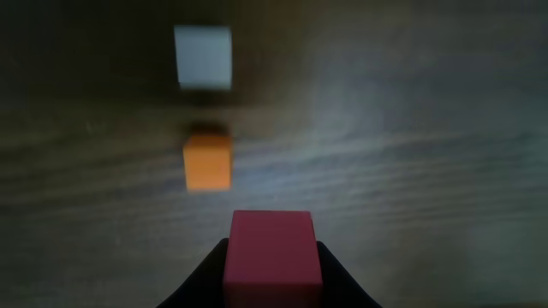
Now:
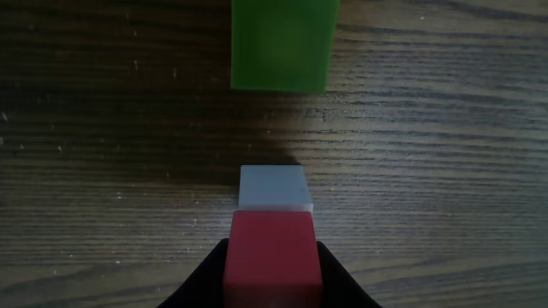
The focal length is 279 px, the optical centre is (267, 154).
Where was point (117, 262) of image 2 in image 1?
[89, 129]
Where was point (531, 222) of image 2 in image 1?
[418, 100]
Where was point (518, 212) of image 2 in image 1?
[406, 89]
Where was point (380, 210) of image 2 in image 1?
[298, 82]
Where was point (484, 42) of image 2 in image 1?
out of view
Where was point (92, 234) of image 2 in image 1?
[70, 99]
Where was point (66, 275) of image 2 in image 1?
[45, 143]
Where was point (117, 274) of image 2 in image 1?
[89, 143]
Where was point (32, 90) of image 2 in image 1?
out of view
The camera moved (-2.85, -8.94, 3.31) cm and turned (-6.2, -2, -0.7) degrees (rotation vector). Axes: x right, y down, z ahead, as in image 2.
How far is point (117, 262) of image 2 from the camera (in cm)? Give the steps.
Match in image 1: (89, 129)
Lens distortion: small
Without the rotation = (89, 129) rotated by (6.2, 2, 0.7) degrees = (100, 97)
Disparity in y = 97 - 262 = -165 px
Pixels from centre = 97 - 154 = -57 px
Depth = (focal length · move down - pixels from centre · move ahead) / disparity = (279 · (-8.94) - (-57) · 3.31) / (-165) = (-2494.26 - (-188.67)) / (-165) = -2305.59 / (-165) = 14.0 cm
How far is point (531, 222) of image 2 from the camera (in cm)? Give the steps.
Match in image 1: (418, 100)
Lens distortion: small
Without the rotation = (418, 100) rotated by (6.2, 2, 0.7) degrees = (436, 68)
Disparity in y = 68 - 222 = -154 px
Pixels from centre = 68 - 154 = -86 px
Depth = (focal length · move down - pixels from centre · move ahead) / disparity = (279 · (-8.94) - (-86) · 3.31) / (-154) = (-2494.26 - (-284.66)) / (-154) = -2209.6 / (-154) = 14.3 cm
